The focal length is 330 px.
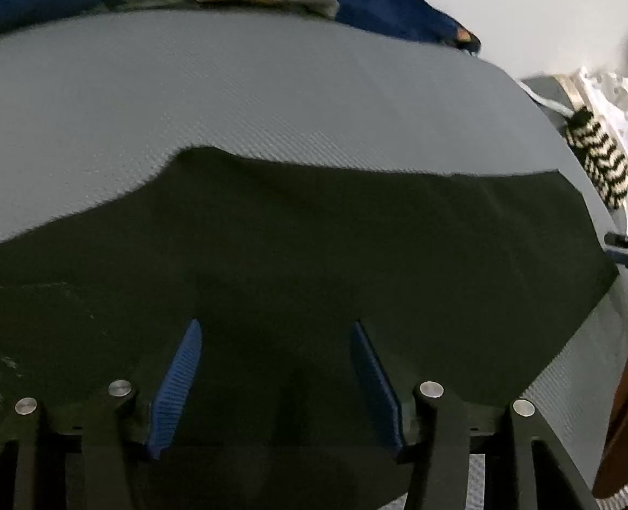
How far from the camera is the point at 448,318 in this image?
0.689 feet

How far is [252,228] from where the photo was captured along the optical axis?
0.634 ft

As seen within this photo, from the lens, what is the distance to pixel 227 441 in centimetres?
13.5

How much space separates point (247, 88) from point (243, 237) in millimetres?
168

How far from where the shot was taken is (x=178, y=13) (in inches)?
12.79

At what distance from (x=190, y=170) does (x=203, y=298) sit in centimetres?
8.5

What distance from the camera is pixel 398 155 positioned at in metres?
0.288

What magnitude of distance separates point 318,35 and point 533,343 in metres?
0.430

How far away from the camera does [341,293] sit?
193mm

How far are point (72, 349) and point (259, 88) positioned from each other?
26.2 centimetres

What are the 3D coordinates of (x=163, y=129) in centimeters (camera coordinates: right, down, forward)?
(-11.4, -9.6, 22.3)

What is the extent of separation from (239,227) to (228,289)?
0.040m

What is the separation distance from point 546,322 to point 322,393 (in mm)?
221

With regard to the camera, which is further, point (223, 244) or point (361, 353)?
point (223, 244)

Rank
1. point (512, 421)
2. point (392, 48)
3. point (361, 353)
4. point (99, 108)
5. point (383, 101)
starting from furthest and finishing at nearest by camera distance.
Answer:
1. point (392, 48)
2. point (383, 101)
3. point (99, 108)
4. point (361, 353)
5. point (512, 421)

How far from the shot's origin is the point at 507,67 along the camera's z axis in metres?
0.682

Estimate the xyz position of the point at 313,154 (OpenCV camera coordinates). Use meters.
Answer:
(0.001, -0.079, 0.254)

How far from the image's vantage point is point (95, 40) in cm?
25.9

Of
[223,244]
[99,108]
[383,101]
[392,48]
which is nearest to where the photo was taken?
[223,244]

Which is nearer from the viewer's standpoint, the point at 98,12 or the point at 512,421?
the point at 512,421

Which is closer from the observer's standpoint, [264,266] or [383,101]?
[264,266]

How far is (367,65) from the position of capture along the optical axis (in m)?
0.366

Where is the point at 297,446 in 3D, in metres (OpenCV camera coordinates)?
(-0.006, 0.094, 0.144)
